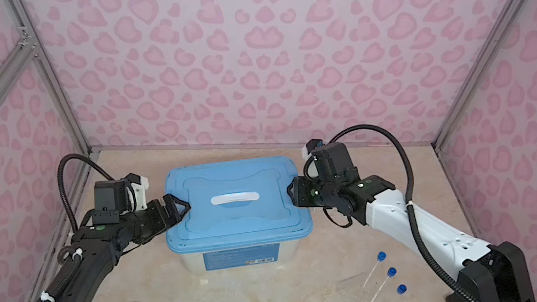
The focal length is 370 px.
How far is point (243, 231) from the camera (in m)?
0.818
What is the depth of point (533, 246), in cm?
88.8
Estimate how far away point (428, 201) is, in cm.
109.6
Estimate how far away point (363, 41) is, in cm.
98.7
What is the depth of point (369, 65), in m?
1.045
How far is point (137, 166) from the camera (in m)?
1.195
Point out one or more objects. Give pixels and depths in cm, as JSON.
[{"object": "white plastic bin", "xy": [278, 253], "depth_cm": 91.1}]
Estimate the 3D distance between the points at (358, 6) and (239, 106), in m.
0.425
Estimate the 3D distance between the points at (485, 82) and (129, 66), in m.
0.997
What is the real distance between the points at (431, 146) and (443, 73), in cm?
28.0
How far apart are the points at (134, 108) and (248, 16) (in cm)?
45.2
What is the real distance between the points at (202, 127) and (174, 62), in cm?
24.0
